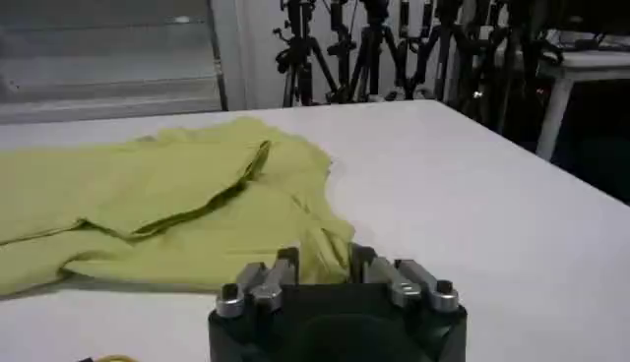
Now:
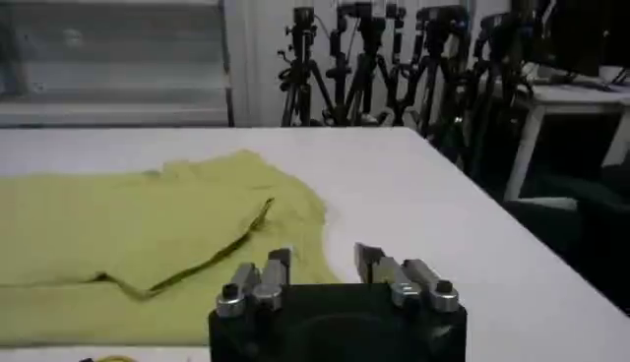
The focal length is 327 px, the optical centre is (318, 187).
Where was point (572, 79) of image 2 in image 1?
[599, 42]
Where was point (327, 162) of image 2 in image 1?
[340, 142]
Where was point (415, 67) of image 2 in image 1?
[425, 40]
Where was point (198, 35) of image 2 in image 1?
[184, 19]
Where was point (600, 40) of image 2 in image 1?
out of view
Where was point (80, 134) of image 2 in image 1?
[41, 128]
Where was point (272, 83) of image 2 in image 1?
[268, 68]
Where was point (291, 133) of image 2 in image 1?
[294, 112]
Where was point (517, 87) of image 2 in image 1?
[543, 54]
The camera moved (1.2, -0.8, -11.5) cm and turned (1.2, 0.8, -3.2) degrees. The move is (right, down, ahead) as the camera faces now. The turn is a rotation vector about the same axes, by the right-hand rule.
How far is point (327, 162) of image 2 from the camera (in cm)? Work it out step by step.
Match in image 1: (340, 142)
Lens distortion: small
Without the rotation = (340, 142) rotated by (-1.2, -0.8, 3.2) degrees = (338, 150)
Disparity in y = 150 − 162 = -12 px
Pixels from centre = 150 − 187 = -37 px
Depth = (focal length × move down − pixels from centre × move ahead) ÷ disparity = (327 × (-0.8) − (-37) × (-11.5)) ÷ (-12) = (-261.6 − 425.5) ÷ (-12) = -687.1 ÷ (-12) = 57.3 cm
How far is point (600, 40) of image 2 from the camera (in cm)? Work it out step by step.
Match in image 1: out of view, so can't triangulate
Depth ≈ 119.7 cm
